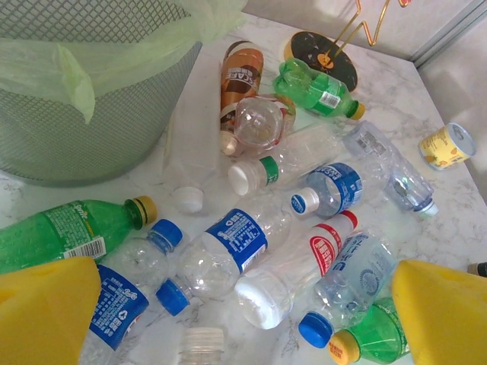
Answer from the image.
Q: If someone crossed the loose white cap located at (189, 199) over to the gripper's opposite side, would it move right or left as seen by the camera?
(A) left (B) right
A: (B)
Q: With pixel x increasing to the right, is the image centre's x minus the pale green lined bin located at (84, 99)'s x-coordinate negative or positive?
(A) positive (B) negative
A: (A)
